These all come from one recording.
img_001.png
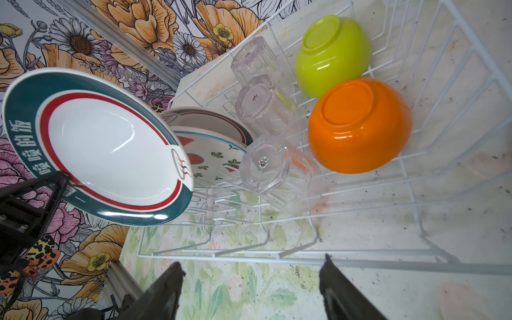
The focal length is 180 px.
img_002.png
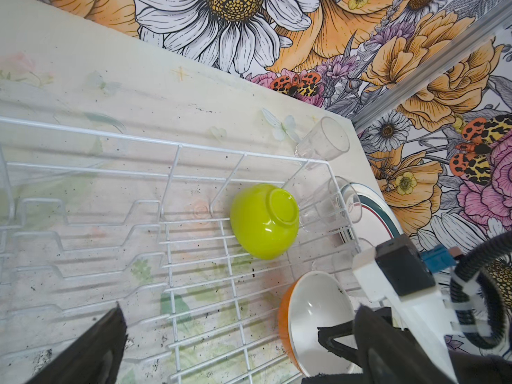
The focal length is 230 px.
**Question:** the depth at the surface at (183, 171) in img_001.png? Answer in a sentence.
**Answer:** Looking through the camera, the surface at (183, 171) in img_001.png is about 21.0 cm away.

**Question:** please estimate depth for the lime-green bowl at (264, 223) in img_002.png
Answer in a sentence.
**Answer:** The depth of the lime-green bowl at (264, 223) in img_002.png is 31.2 cm.

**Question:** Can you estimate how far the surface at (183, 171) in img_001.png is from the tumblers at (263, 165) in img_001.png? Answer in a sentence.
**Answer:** As the crow flies, the tumblers at (263, 165) in img_001.png to the surface at (183, 171) in img_001.png is 9.4 cm.

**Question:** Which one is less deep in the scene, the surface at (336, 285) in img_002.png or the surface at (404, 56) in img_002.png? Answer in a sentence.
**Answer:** In the depth comparison of the surface at (336, 285) in img_002.png and the surface at (404, 56) in img_002.png, the closer one is the surface at (336, 285) in img_002.png.

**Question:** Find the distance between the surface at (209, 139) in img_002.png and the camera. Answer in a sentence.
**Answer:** In camera coordinates, the surface at (209, 139) in img_002.png has a depth of 41.5 cm.

